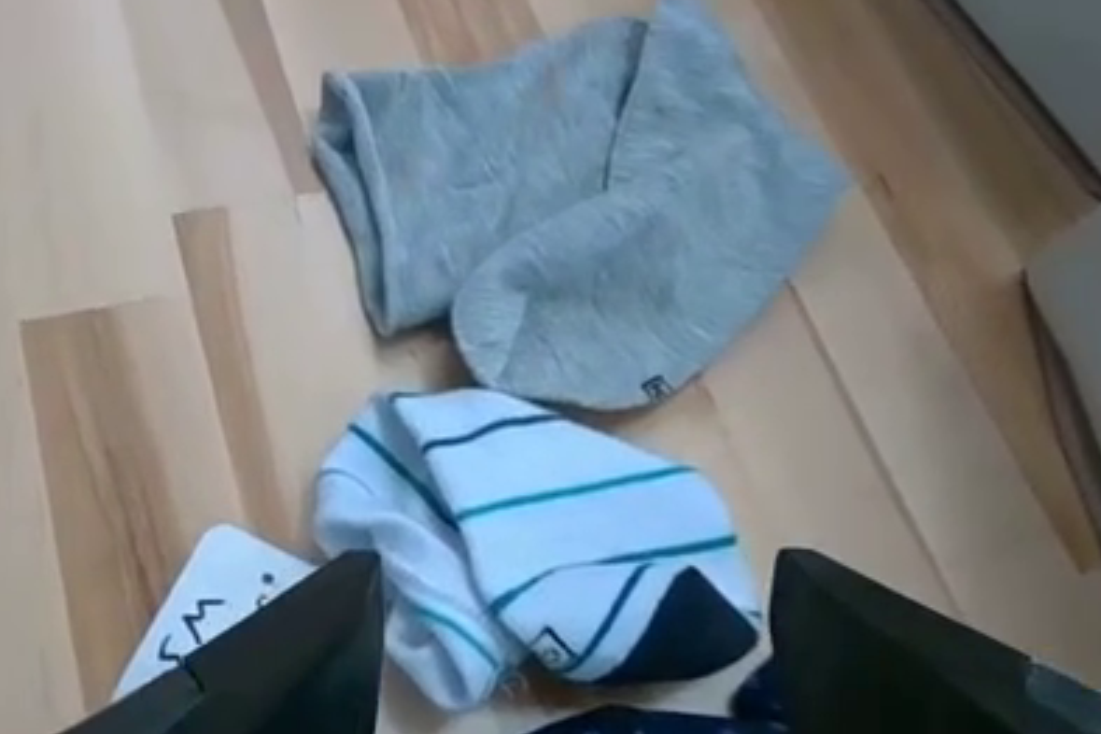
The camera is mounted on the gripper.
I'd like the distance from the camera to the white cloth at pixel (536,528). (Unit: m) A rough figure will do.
Roughly 0.21 meters

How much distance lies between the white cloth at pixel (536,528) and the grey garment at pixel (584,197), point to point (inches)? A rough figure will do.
Roughly 4 inches

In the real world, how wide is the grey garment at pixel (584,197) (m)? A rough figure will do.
Roughly 0.15 meters

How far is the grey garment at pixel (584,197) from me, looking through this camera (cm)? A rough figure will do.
Roughly 27 centimeters

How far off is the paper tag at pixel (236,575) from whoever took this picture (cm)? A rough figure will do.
Roughly 21 centimeters

